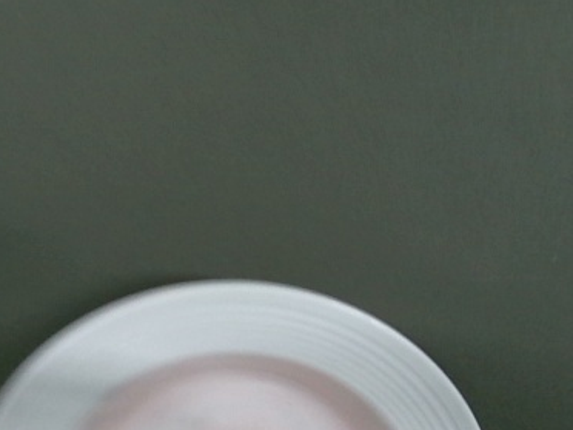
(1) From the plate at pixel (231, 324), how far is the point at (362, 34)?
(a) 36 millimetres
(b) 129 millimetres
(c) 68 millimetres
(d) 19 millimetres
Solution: b
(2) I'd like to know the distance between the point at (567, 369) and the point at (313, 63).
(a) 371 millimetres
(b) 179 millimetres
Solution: b
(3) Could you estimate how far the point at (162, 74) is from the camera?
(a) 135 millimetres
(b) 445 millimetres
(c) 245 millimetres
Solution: c
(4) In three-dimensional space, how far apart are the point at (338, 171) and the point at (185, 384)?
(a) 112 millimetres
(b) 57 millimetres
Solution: a
